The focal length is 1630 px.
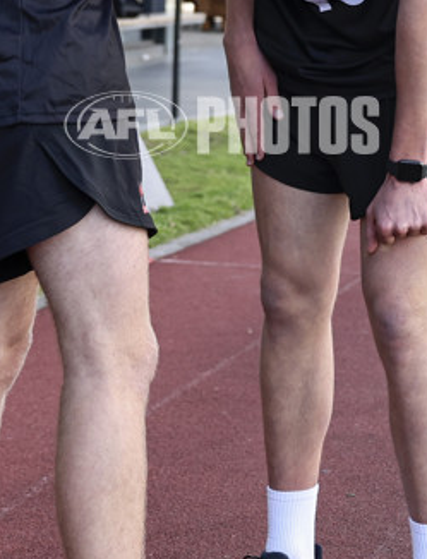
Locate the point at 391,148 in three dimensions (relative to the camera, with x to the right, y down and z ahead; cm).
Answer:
(35, -25, 316)

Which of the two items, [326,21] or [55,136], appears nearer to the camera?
[55,136]

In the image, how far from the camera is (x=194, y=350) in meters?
5.96

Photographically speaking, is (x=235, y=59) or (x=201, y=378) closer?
(x=235, y=59)

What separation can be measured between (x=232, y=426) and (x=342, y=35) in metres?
1.98

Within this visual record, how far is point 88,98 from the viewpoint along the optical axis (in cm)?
268

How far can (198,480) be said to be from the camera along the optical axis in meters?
4.47

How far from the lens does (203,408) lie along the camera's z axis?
516cm

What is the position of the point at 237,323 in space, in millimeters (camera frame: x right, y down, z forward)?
(94, 169, 6388)

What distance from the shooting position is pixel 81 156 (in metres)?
2.67

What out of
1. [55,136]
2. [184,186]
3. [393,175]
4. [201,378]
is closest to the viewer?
[55,136]

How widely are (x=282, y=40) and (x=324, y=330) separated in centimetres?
62

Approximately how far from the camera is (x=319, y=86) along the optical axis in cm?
329

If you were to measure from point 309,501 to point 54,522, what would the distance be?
84 cm

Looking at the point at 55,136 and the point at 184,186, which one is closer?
the point at 55,136

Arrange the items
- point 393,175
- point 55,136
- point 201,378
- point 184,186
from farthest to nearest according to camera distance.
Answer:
point 184,186 → point 201,378 → point 393,175 → point 55,136

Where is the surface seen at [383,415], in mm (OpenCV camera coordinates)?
(527, 420, 5114)

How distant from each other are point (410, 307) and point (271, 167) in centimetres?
42

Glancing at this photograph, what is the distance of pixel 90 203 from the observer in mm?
2677

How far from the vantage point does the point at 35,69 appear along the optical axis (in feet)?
8.64

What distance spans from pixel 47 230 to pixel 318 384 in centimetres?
102

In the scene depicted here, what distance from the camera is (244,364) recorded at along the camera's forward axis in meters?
5.75

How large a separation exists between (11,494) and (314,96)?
5.20 ft
